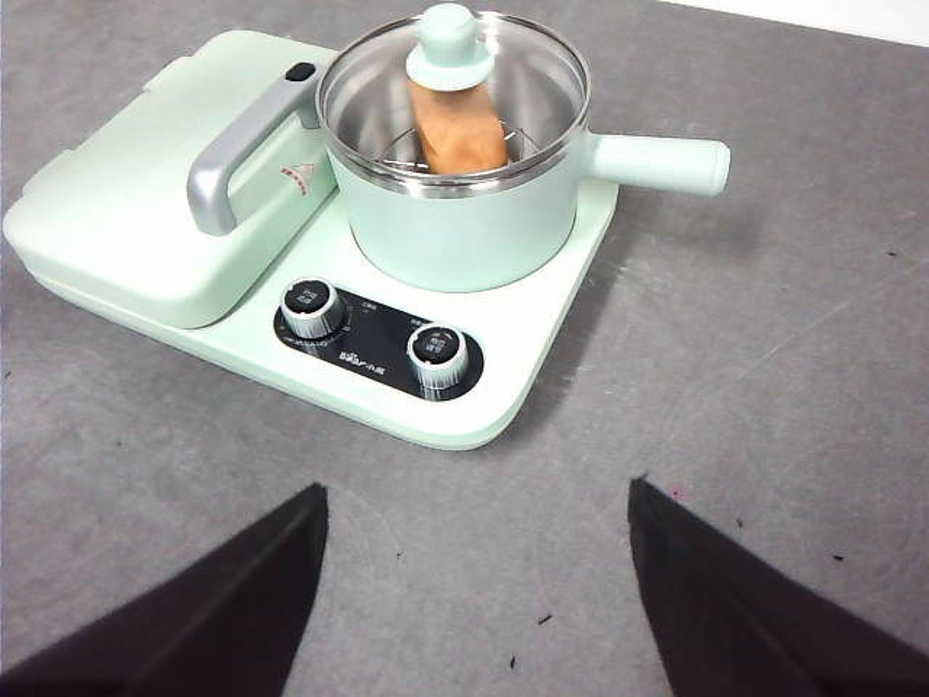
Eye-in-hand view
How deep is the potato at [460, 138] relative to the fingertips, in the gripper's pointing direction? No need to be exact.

~29 centimeters

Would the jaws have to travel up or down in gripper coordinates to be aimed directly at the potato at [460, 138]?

up

